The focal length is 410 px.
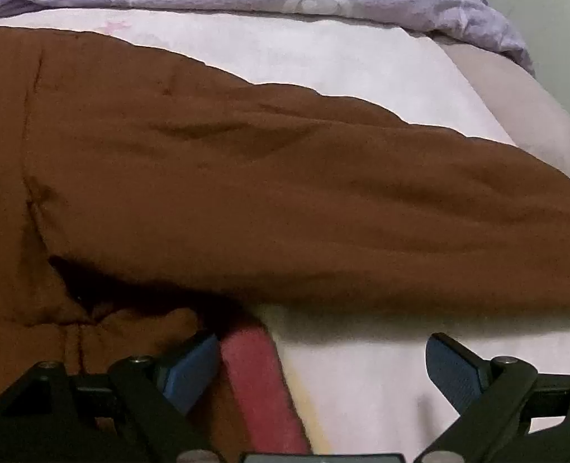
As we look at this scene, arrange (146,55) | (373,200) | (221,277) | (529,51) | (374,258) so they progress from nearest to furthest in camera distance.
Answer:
1. (221,277)
2. (374,258)
3. (373,200)
4. (146,55)
5. (529,51)

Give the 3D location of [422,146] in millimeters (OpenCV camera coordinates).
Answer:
(84, -53, 245)

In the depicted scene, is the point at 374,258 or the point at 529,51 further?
the point at 529,51

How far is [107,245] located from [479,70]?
1.492 ft

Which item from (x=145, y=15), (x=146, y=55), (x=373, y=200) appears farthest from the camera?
(x=145, y=15)

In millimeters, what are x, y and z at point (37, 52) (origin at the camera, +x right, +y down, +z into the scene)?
(-193, -137, 258)

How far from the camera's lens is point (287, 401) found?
15.2 cm

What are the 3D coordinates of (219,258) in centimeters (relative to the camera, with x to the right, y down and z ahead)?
(-2.5, 1.0, 15.8)

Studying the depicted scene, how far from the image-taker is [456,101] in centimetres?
35.4

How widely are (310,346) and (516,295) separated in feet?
0.362

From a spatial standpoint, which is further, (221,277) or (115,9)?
(115,9)

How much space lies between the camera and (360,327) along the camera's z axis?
0.182 metres

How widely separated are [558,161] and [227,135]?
365 mm

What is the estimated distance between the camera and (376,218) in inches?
7.68

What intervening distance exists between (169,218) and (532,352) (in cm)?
19.6

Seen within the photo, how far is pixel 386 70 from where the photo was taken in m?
0.361

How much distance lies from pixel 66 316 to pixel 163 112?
0.122 m

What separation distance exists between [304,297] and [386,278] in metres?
0.037

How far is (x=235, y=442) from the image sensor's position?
5.11 inches

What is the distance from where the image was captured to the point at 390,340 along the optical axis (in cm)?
18.1

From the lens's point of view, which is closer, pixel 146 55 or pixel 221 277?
pixel 221 277

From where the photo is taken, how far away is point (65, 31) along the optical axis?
288 millimetres

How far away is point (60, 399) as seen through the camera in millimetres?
72
